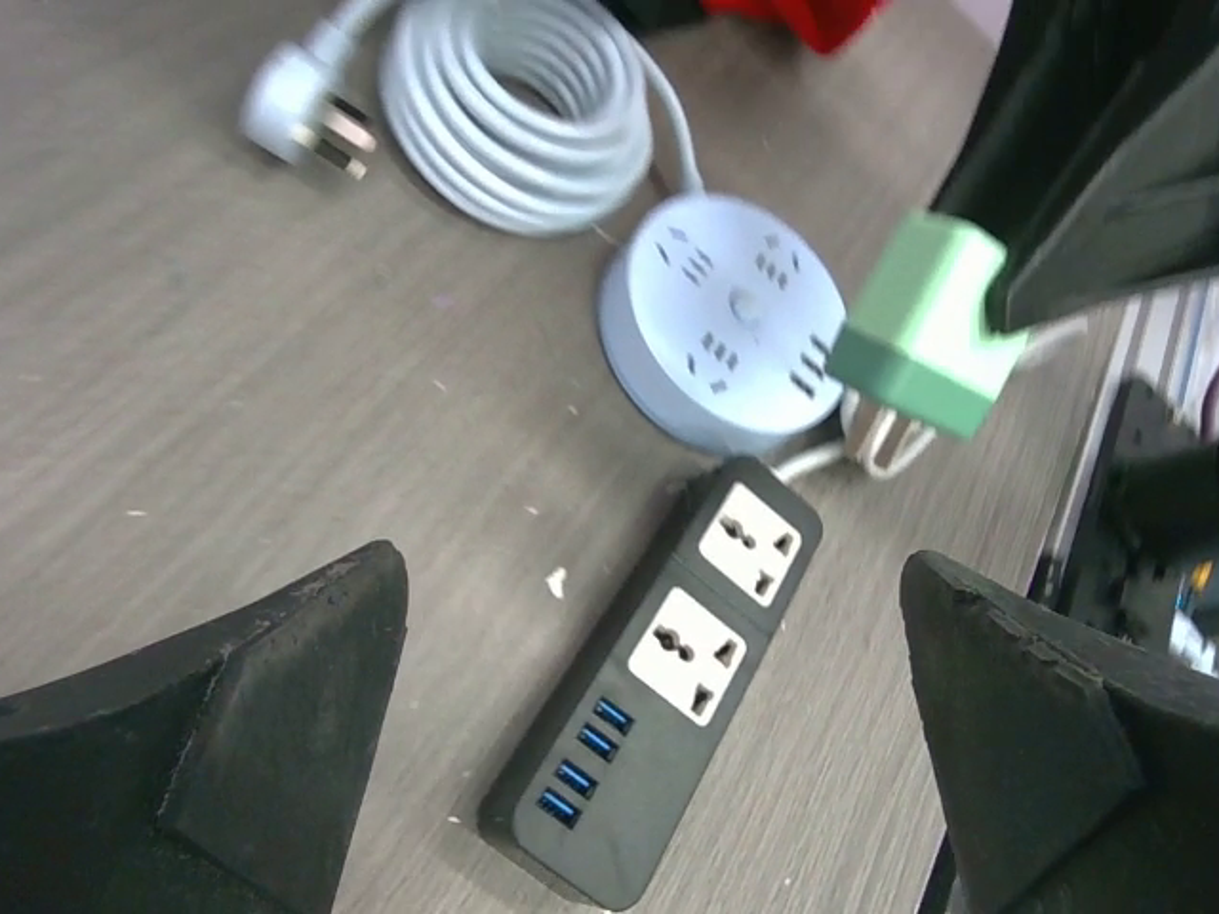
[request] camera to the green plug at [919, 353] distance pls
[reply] Roughly 0.193 m.
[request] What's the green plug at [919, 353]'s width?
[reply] Roughly 0.043 m.
